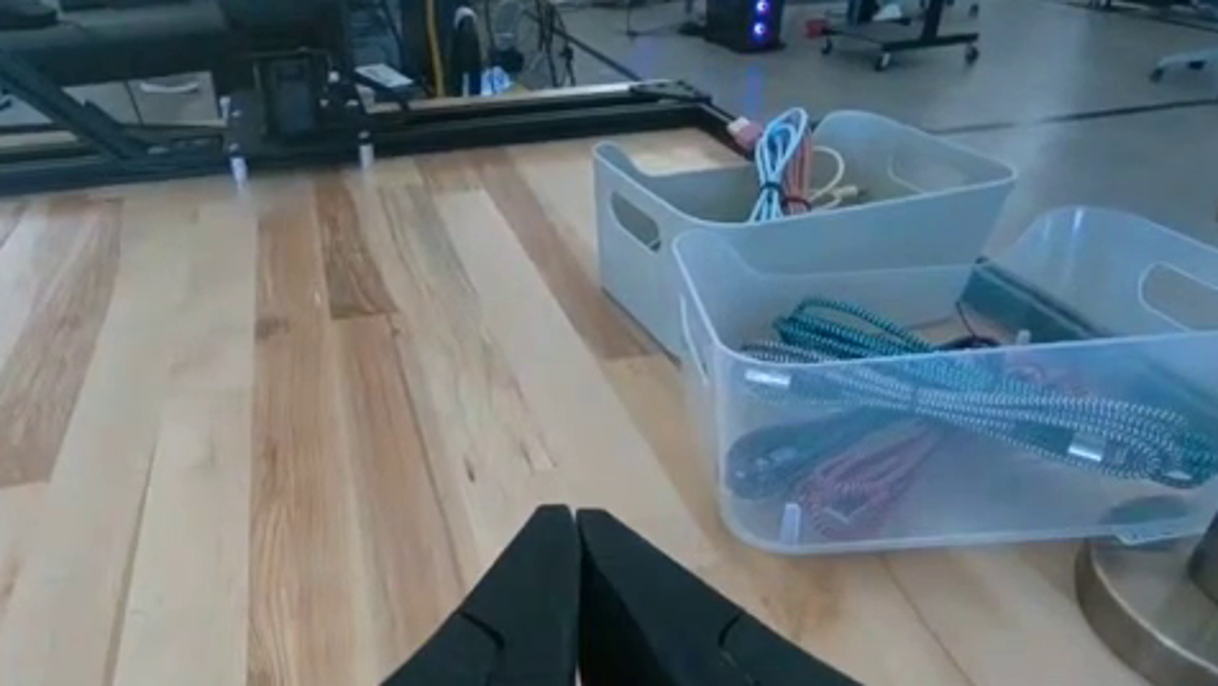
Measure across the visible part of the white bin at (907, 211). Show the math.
Actual span ≈ 20.7 cm
Edge pixels: (599, 255), (1003, 201)
Span in pixels = sqrt((1003 - 599)^2 + (255 - 201)^2) = 408 px
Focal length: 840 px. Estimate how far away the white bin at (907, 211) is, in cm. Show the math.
Distance = focal length * actual span / span in pixels = 840 * 20.7 / 408 = 42.6 cm
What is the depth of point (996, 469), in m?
0.281
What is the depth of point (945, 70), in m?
3.905
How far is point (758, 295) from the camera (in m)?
0.394
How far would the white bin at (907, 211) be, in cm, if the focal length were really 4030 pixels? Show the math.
Distance = focal length * actual span / span in pixels = 4030 * 20.7 / 408 = 204.5 cm
